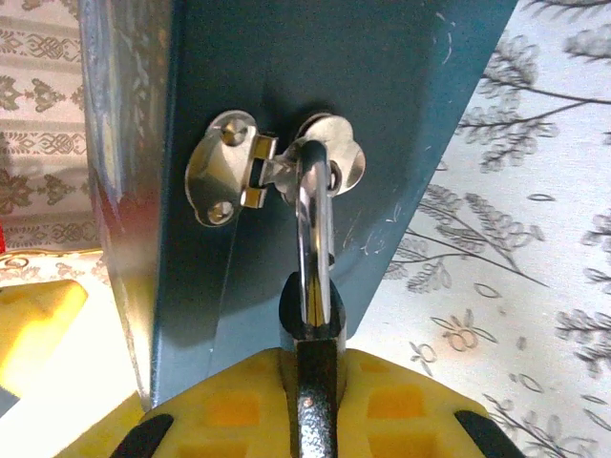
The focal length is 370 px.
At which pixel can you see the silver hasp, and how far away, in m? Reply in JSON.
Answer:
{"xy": [229, 169], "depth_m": 0.069}

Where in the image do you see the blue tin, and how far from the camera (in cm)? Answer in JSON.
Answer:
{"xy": [401, 86], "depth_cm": 7.8}

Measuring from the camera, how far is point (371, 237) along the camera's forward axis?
0.11 metres

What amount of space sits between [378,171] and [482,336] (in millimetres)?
52

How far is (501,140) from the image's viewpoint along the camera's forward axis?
0.292ft

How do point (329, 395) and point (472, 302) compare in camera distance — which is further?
point (472, 302)

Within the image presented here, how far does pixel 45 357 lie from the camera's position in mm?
202

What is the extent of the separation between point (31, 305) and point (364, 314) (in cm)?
17.4

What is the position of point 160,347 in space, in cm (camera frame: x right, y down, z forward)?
(-3.7, 3.0, 9.3)

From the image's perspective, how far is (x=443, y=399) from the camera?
0.07 meters

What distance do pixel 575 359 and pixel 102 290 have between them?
0.70 m

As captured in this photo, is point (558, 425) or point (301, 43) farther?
point (558, 425)

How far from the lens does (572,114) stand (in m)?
0.08

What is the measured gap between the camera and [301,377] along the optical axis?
7.1cm

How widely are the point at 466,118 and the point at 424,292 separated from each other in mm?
51

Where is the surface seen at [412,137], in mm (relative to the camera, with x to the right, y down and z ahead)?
(25, -22, 90)

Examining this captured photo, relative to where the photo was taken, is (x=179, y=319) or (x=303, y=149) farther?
(x=179, y=319)

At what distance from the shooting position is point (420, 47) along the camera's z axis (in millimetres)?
74

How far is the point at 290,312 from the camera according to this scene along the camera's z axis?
0.08 metres

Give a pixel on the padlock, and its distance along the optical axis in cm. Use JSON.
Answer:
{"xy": [312, 286], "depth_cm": 7.3}
